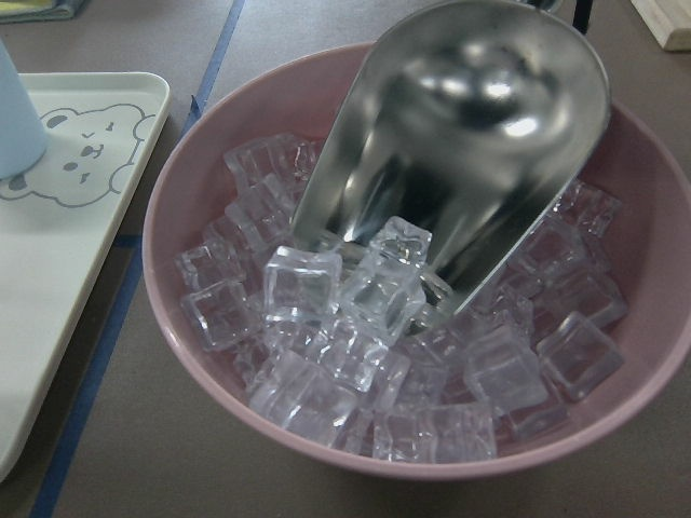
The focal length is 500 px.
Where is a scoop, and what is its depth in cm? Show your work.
Location: (473, 112)
Opposite edges: (349, 92), (558, 197)
Size in pixels = √((558 − 349)² + (197 − 92)²) = 234 px
Actual size ≈ 9.3 cm
Depth = focal length × actual size ÷ size in pixels = 500 × 9.3 ÷ 234 = 19.9 cm
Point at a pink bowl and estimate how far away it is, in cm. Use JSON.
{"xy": [296, 99], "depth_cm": 24.7}
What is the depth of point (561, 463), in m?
0.221
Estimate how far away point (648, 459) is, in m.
0.220
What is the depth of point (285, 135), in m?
0.250
